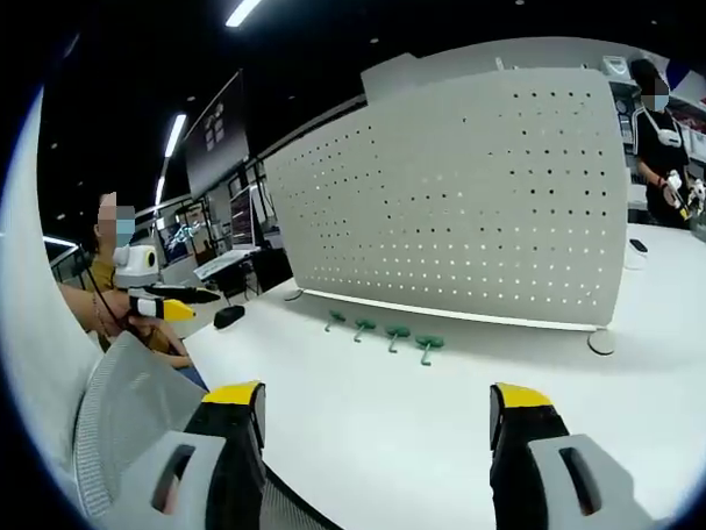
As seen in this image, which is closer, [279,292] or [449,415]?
[449,415]

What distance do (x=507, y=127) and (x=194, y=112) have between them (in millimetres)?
3567

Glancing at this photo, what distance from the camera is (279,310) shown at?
58.8 centimetres

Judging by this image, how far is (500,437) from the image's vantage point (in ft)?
0.203

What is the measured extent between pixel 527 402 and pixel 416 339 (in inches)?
11.16

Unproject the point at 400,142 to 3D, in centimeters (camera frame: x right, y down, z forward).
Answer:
(6.9, -18.7, 33.5)

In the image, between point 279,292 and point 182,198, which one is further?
point 182,198

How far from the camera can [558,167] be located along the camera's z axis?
0.671 feet

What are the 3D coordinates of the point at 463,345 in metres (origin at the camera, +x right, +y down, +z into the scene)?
(0.158, 0.117, 0.316)

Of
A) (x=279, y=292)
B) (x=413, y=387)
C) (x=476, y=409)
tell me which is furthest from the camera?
(x=279, y=292)

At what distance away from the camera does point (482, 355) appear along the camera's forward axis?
0.936 ft

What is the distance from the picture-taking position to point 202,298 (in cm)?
36.6

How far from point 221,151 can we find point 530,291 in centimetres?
98.6

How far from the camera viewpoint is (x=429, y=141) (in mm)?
306

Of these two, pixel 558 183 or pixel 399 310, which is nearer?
pixel 558 183

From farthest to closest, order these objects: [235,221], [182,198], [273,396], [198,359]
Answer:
[182,198] > [235,221] > [198,359] > [273,396]

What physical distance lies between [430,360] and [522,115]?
35.1 cm

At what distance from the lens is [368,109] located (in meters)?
0.344

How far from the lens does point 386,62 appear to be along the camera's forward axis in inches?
88.60

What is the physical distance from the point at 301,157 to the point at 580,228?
51.5cm

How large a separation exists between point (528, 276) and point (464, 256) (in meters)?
0.102

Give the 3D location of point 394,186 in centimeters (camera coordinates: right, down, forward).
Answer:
(6.5, -12.5, 37.3)

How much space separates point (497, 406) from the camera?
8.0cm
